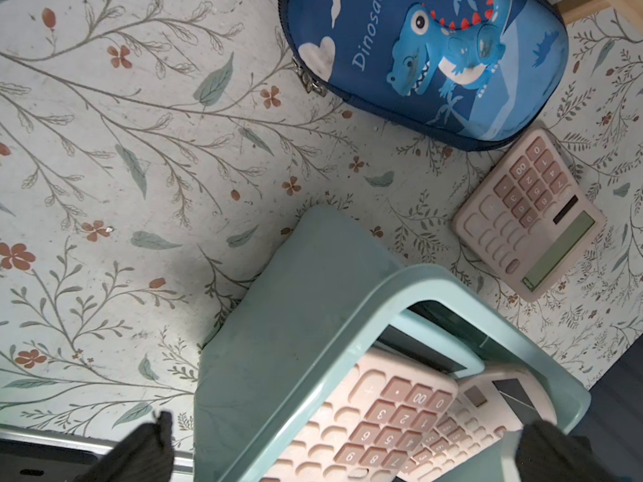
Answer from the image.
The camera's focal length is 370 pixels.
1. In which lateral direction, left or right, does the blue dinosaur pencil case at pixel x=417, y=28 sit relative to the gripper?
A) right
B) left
A
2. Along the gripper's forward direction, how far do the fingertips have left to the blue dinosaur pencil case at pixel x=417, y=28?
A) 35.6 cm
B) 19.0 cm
B
